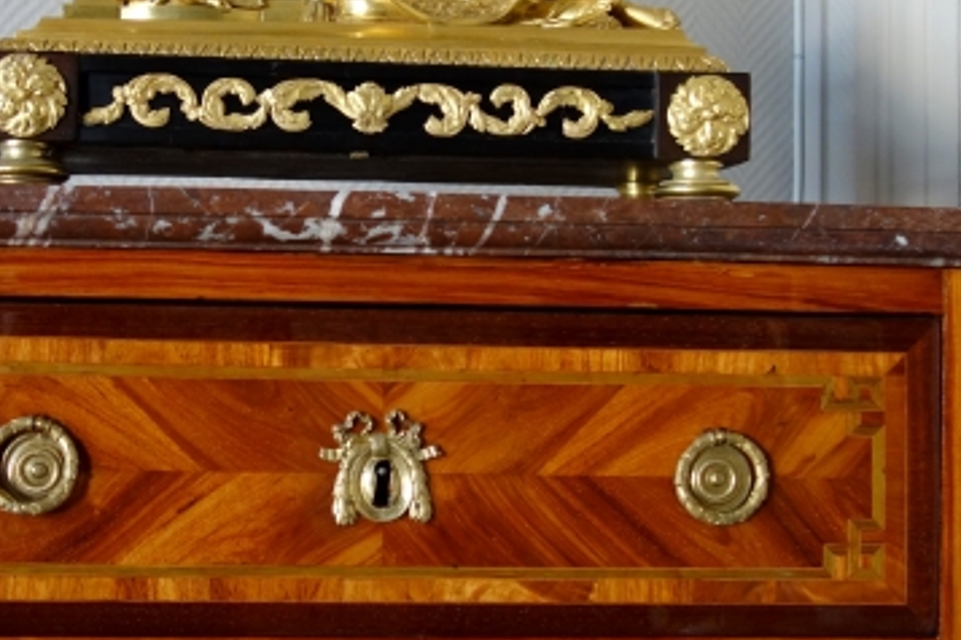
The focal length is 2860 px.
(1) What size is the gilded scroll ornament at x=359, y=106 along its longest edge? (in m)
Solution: 0.3 meters
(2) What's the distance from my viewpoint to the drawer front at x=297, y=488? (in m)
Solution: 1.4 meters
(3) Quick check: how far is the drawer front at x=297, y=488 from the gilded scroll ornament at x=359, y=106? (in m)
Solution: 0.2 meters
